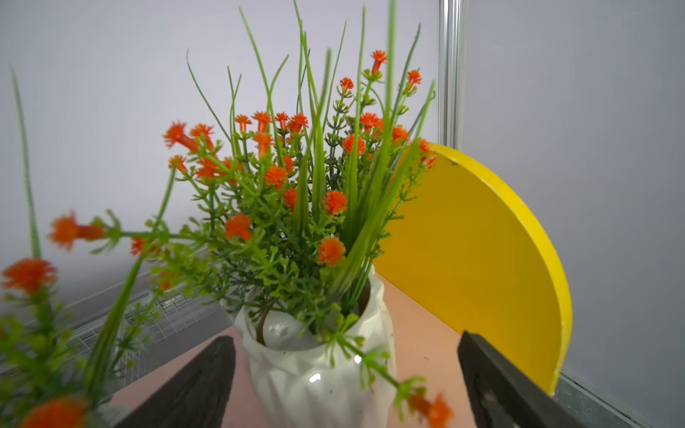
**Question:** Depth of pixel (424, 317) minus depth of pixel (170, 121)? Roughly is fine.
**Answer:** -12 cm.

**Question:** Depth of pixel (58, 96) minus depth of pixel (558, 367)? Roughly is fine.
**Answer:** 14 cm.

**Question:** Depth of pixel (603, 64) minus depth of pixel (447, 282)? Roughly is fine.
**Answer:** 17 cm.

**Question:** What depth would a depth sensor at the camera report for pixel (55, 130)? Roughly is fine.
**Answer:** 28 cm.

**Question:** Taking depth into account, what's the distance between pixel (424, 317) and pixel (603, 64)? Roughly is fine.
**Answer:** 45 cm.

